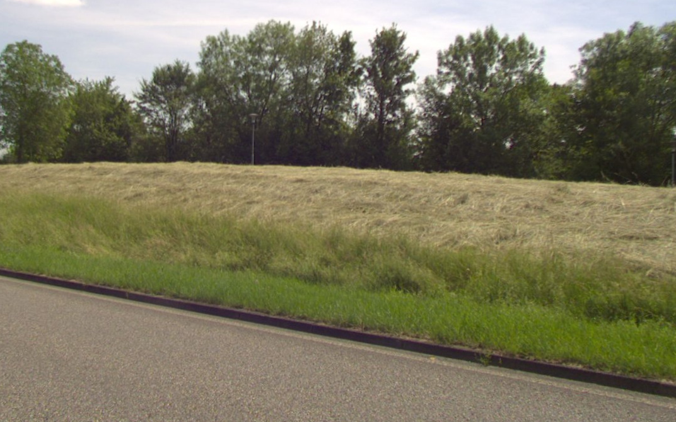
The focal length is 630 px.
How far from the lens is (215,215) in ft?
40.5

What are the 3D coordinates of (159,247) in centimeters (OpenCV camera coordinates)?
(-351, 71, 1208)

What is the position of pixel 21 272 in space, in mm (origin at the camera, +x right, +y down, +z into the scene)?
(-5286, 1034, 9911)

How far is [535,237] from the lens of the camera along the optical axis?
35.3ft

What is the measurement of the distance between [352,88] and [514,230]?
35.5m

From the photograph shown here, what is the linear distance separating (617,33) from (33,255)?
35782 millimetres

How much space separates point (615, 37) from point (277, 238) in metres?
32.8

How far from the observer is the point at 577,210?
1225 centimetres

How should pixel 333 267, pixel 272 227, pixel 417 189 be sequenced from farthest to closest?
pixel 417 189
pixel 272 227
pixel 333 267

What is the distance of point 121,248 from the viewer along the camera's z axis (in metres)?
12.6

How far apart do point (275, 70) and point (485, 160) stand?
626 inches

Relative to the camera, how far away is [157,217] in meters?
13.3

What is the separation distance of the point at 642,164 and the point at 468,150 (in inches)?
407

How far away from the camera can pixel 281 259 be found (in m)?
10.0

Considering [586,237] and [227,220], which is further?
[227,220]

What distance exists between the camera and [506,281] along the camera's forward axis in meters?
8.45

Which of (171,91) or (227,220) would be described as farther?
(171,91)

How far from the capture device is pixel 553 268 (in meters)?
8.27

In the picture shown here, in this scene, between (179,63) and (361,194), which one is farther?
(179,63)

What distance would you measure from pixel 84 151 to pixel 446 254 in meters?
63.2

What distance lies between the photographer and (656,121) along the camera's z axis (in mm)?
39657

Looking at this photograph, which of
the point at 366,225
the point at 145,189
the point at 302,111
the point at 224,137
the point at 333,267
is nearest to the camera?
the point at 333,267

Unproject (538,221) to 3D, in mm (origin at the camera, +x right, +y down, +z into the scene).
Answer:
(3404, 153, 11721)
